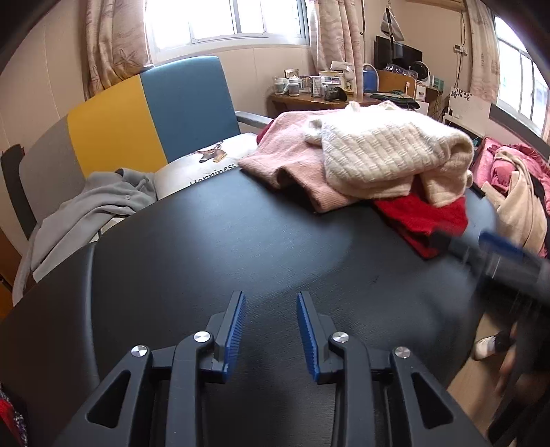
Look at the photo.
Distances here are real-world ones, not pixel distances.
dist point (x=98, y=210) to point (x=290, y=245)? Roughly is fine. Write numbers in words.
Twenty-six inches.
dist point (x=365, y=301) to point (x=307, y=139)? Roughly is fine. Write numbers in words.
Thirteen inches.
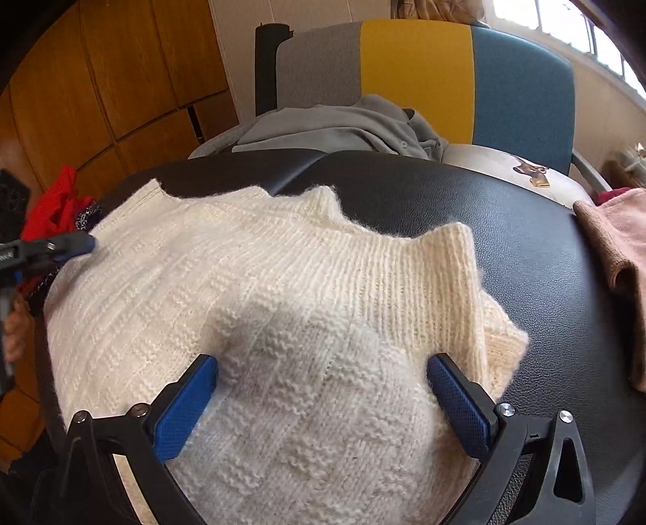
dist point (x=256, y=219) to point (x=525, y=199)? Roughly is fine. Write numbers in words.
Twelve inches.
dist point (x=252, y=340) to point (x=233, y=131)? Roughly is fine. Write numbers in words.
Thirty-three inches.
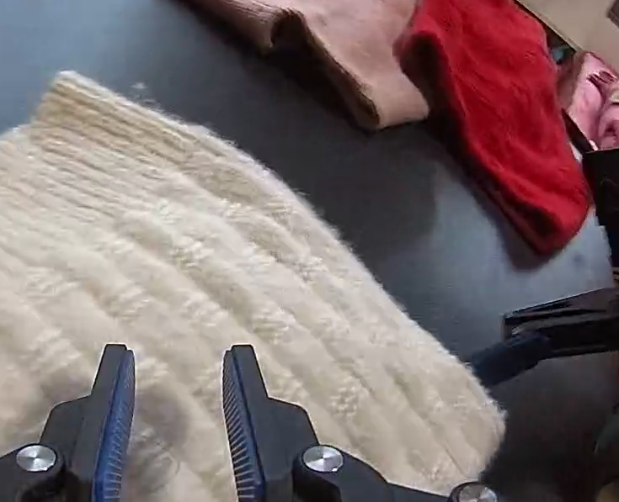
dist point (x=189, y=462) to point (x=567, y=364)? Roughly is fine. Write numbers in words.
Eleven inches.
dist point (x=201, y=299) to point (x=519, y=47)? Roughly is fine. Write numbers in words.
Nineteen inches.
